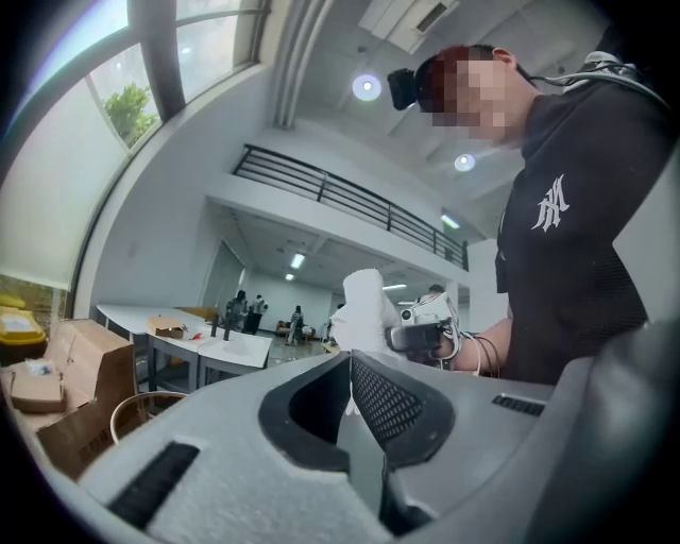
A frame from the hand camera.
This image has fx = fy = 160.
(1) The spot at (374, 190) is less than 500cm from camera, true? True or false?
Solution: true
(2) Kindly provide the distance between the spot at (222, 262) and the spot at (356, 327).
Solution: I get 429cm.
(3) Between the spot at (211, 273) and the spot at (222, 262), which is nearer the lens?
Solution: The spot at (211, 273) is closest.
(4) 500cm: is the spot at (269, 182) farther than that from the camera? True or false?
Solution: false
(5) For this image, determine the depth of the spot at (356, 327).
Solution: The camera is 17cm from the spot at (356, 327).
